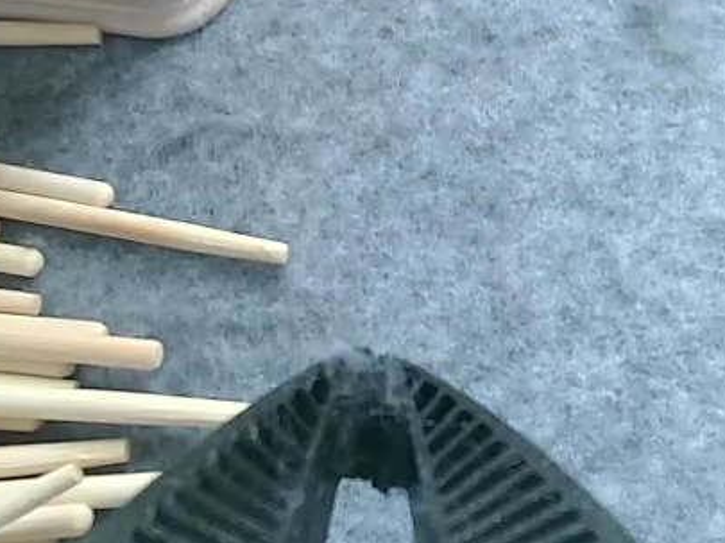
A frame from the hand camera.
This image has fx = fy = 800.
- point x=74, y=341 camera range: 6.4 inches
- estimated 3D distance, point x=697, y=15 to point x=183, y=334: 5.5 inches
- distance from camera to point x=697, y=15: 7.3 inches
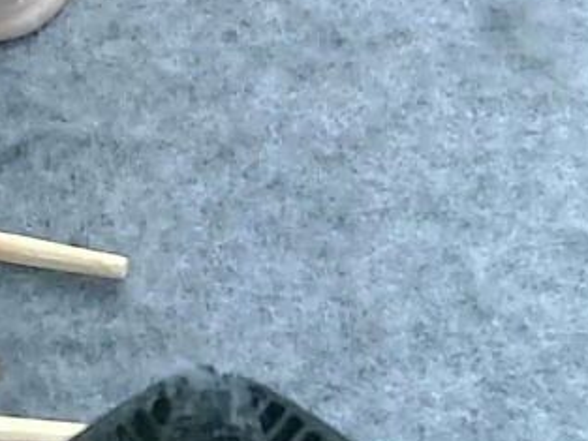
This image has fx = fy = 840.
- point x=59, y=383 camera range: 6.3 inches
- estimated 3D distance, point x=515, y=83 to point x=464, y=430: 3.1 inches
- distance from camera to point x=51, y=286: 6.5 inches
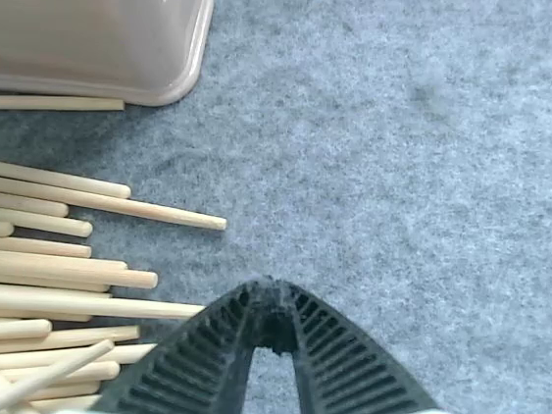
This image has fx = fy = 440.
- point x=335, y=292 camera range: 6.3 inches
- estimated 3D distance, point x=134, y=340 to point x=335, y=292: 2.8 inches
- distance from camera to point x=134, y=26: 6.1 inches
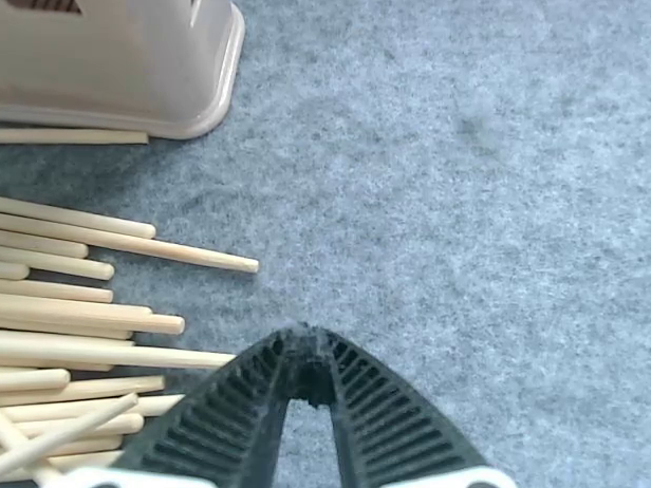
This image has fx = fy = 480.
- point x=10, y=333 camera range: 6.0 inches
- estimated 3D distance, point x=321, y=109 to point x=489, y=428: 5.3 inches
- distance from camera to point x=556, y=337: 6.4 inches
